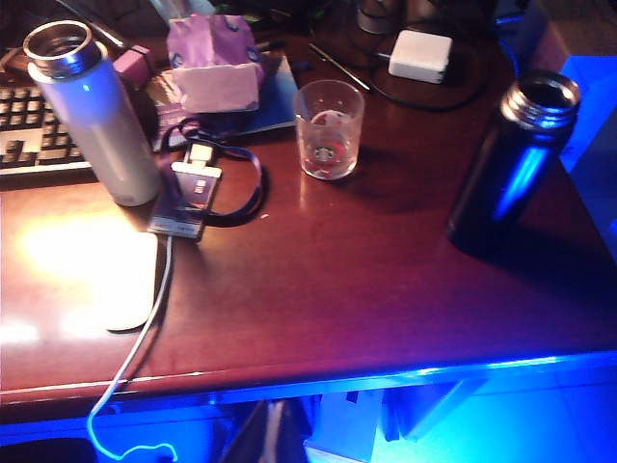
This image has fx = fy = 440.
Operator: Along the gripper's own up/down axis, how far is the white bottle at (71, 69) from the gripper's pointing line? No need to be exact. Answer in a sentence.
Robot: The end-effector-frame vertical offset from the gripper line to the white bottle comes out to 0.02 m up.
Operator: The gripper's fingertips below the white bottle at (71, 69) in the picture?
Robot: Yes.
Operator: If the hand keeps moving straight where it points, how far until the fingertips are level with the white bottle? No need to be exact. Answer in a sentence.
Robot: The remaining forward travel before the fingers are even with the white bottle is 0.32 m.
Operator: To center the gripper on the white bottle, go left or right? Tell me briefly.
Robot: The white bottle is positioned to the gripper's left.
